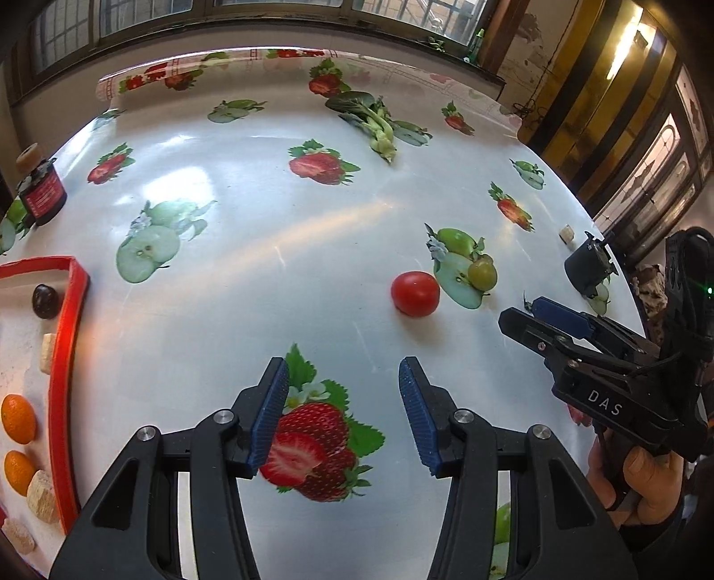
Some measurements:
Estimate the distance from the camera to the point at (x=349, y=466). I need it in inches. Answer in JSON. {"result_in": 5}
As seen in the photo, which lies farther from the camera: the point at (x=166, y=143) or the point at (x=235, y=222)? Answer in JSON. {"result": "point at (x=166, y=143)"}
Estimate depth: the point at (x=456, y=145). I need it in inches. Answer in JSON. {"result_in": 15}
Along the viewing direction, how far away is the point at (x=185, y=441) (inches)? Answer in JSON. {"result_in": 3}
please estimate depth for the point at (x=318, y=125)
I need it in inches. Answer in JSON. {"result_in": 13}
